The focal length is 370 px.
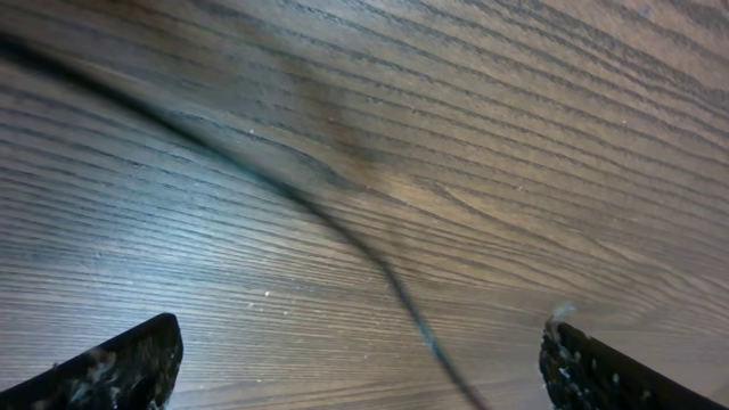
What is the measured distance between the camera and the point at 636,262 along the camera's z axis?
279 millimetres

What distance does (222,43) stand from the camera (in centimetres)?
11.3

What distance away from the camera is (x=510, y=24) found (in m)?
0.136

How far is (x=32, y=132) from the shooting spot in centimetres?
11.2

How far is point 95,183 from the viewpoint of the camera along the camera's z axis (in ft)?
0.416

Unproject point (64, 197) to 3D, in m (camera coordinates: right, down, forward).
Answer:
(-0.104, -0.003, 0.126)

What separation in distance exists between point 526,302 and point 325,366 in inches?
5.88

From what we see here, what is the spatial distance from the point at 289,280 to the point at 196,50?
0.111 metres

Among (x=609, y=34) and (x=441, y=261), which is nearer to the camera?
(x=609, y=34)

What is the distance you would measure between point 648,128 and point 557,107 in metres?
0.067

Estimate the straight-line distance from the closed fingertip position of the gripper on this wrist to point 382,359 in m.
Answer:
0.176

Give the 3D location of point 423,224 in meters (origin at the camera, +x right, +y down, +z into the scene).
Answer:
(0.029, 0.010, 0.186)

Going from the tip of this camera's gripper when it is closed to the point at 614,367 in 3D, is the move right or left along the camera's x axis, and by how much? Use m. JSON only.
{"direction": "right", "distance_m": 0.048}

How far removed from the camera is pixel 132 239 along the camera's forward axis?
0.472 ft

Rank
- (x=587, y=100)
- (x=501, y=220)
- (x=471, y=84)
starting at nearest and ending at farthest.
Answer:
(x=471, y=84) → (x=587, y=100) → (x=501, y=220)

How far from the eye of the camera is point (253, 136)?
0.133 metres

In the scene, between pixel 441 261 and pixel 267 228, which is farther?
pixel 441 261

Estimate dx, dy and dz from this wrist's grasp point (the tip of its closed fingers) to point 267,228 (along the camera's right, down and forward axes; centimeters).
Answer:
(-4.2, -2.4, 6.5)

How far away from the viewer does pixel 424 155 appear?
0.528 ft

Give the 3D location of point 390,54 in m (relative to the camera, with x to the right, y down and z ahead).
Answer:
(0.009, -0.053, 0.130)

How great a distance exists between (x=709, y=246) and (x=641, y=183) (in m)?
0.147

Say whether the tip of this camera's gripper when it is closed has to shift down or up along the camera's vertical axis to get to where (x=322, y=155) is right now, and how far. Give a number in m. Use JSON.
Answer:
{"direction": "up", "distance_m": 0.054}

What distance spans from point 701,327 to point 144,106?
57.6 cm

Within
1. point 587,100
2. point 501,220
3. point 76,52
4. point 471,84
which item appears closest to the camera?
point 76,52

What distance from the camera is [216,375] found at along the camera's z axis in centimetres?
21.2

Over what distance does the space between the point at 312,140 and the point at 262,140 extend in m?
0.018

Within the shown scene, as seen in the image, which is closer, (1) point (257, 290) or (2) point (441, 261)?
(1) point (257, 290)
